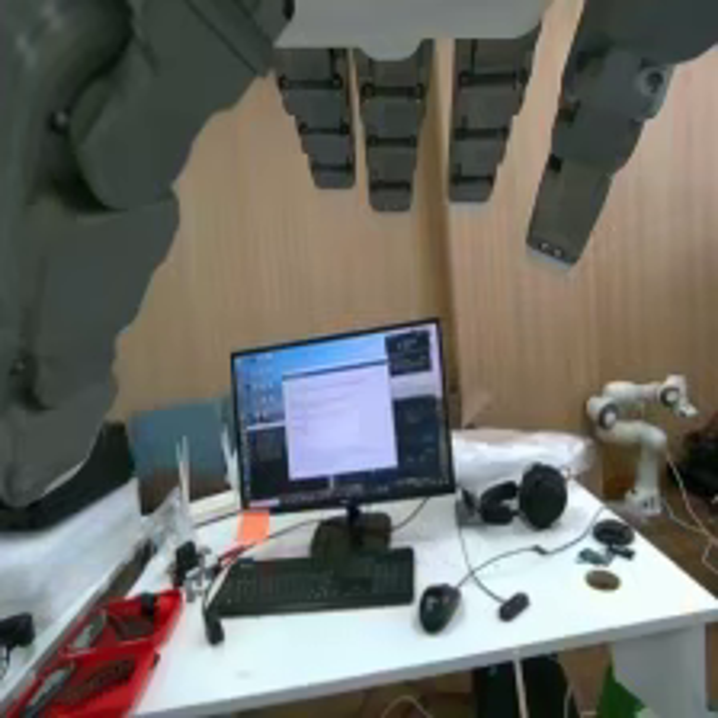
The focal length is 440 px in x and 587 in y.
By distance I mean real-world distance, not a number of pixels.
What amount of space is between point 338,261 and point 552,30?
1.557 meters

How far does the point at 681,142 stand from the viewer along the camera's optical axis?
2620 mm

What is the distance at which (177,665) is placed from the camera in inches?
32.01

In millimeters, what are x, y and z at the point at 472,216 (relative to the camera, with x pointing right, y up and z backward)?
(619, 604, -2492)

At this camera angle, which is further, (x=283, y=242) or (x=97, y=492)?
(x=283, y=242)

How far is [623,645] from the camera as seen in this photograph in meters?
0.779

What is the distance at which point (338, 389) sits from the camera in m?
1.102

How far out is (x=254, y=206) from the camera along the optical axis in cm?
273.1

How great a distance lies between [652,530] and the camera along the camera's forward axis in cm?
245.9

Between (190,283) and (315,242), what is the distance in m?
0.819

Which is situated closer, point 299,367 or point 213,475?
point 299,367

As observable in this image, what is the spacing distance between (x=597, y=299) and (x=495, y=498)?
201.8cm

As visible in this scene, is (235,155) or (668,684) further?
(235,155)

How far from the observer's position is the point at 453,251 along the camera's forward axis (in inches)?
98.34

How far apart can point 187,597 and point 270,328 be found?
187.9 centimetres

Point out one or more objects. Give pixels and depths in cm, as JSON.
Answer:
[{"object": "monitor", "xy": [341, 421], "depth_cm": 109.9}]

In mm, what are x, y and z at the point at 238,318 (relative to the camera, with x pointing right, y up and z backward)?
(-792, 184, -2785)

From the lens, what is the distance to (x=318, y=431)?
3.629 ft
